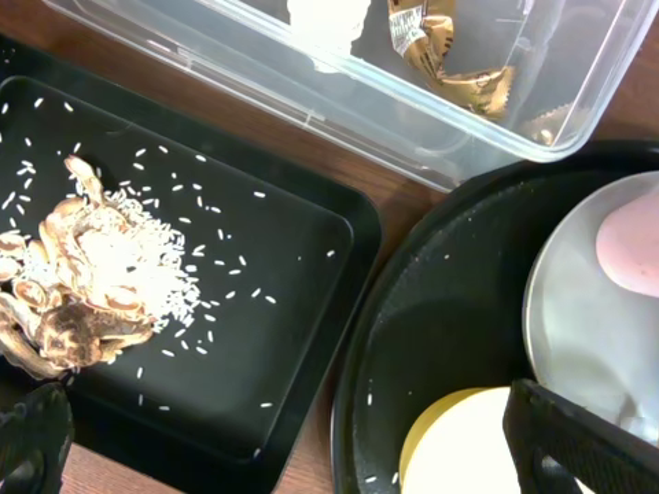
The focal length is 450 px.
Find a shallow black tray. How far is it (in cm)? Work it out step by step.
Location: (435, 345)
Endpoints: (334, 465), (611, 142)
Apparent size = √((611 − 334)² + (465 − 142)²) = 426 px
Physical size ≈ 26.7 cm
Depth = focal length × physical size ÷ apparent size = 450 × 26.7 ÷ 426 = 28.2 cm
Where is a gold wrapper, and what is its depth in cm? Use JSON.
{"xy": [423, 39], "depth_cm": 26.6}
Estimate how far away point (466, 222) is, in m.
0.290
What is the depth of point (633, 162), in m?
0.285
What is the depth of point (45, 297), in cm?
27.4
